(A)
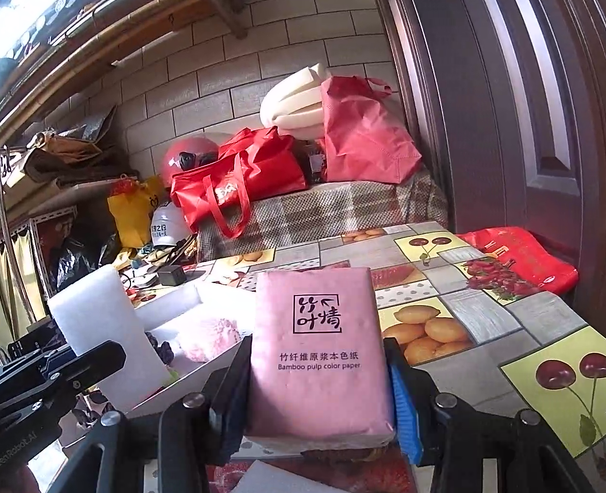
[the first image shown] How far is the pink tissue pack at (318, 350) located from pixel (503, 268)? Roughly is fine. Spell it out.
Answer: Forty-one centimetres
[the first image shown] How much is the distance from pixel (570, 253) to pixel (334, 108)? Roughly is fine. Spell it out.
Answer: Seventy centimetres
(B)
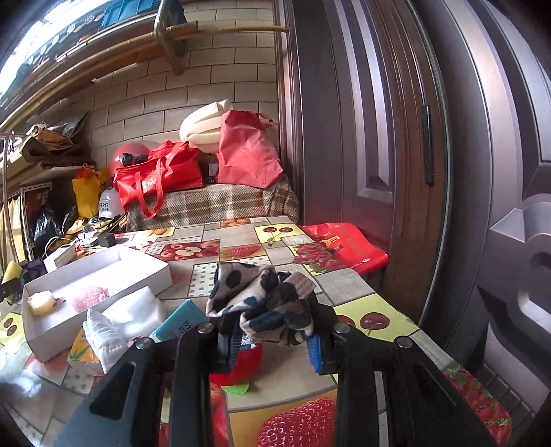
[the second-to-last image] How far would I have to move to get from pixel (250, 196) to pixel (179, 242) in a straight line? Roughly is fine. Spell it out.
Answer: Thirty-six centimetres
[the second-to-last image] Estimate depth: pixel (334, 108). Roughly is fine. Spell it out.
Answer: Seventy-five centimetres
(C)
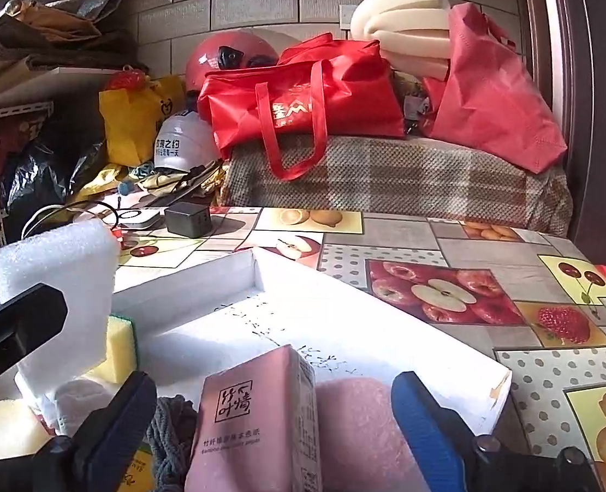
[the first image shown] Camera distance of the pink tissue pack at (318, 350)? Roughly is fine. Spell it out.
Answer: Ten centimetres
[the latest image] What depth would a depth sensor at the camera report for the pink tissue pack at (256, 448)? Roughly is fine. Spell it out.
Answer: Eleven centimetres
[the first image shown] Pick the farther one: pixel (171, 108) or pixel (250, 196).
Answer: Pixel (171, 108)
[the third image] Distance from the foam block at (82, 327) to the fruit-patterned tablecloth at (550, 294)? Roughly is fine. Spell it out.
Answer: Forty-five centimetres
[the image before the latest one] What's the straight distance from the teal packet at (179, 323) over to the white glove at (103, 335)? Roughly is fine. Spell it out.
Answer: Nine centimetres
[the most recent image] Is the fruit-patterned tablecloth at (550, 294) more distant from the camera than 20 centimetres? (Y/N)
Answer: Y
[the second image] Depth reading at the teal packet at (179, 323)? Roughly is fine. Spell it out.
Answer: Twenty centimetres
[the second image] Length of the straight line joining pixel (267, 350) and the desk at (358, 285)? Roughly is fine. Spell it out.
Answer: Eighteen centimetres
